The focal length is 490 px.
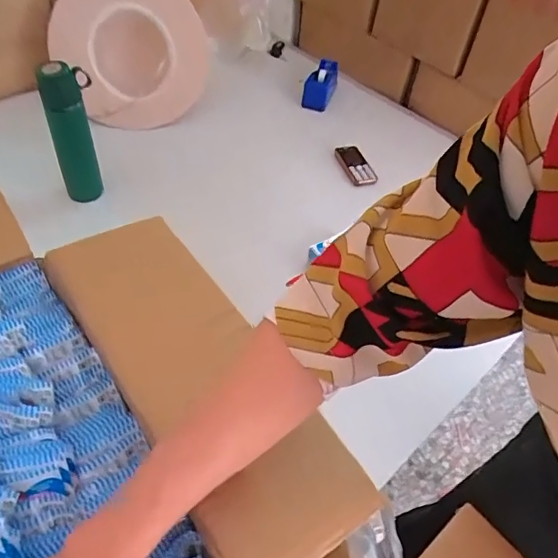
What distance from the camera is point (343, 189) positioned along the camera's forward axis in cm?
183.6

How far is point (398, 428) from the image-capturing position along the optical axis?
0.685m

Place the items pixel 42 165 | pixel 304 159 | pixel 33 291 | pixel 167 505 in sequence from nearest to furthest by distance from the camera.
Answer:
pixel 167 505, pixel 33 291, pixel 42 165, pixel 304 159

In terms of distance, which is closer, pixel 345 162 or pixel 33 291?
pixel 33 291

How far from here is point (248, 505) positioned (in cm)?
36.9

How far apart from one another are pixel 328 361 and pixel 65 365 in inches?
11.74

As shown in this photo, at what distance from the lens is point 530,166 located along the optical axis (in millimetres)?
223

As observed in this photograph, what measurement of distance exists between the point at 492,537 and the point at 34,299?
2.009ft

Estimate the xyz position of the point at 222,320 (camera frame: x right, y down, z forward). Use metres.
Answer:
(-0.053, 0.039, 0.457)

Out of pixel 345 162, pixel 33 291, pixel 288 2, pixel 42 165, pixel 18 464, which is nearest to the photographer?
pixel 18 464

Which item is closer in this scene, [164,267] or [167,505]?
[167,505]

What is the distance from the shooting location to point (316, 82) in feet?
4.799

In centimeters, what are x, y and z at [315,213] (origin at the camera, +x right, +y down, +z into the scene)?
(13.6, -24.3, 180.2)

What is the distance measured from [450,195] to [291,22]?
2.042m

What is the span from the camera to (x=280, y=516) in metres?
0.365

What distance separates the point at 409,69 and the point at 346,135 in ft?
1.066

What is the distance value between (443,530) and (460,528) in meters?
0.022

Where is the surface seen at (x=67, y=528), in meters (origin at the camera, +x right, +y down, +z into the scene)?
(-0.170, 0.201, 0.393)

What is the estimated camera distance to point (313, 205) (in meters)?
1.789

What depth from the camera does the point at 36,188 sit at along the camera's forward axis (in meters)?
1.385

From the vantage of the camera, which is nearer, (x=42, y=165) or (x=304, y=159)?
(x=42, y=165)

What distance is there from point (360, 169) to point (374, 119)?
583 mm

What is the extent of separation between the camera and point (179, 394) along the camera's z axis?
412 mm
